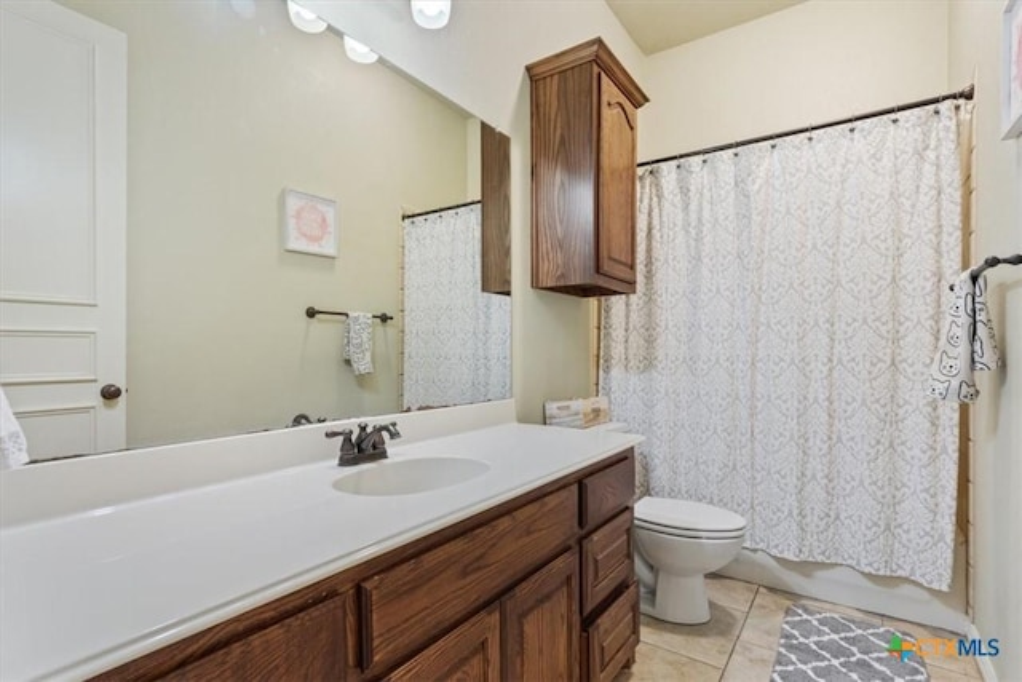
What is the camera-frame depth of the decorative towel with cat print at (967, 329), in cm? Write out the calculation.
Edges: (984, 275), (952, 402)
Actual size across the view ~ 39.4 cm
Size in pixels = sqrt((984 - 952)**2 + (402 - 275)**2) = 131 px
Focal length ~ 490 px
Distance from the camera = focal length * actual size / size in pixels = 490 * 39.4 / 131 = 147.4 cm
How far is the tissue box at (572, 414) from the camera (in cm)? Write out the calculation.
Edges: (543, 417), (609, 410)
Actual size across the view ~ 28.9 cm
Size in pixels = sqrt((609 - 543)**2 + (417 - 410)**2) = 66 px
Distance from the camera = focal length * actual size / size in pixels = 490 * 28.9 / 66 = 214.6 cm
